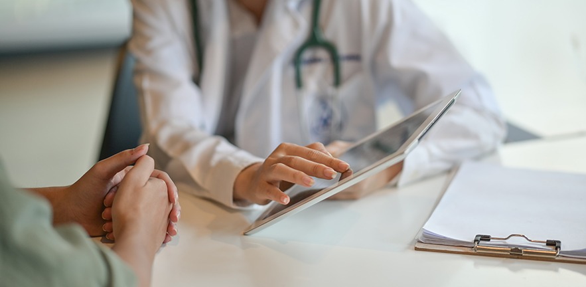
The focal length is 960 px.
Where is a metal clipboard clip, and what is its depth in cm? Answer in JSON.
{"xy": [515, 249], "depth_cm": 102.0}
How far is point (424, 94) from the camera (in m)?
1.480
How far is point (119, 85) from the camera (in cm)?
161.1
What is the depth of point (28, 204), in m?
0.824
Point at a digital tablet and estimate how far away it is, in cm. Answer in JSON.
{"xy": [360, 162], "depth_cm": 110.9}
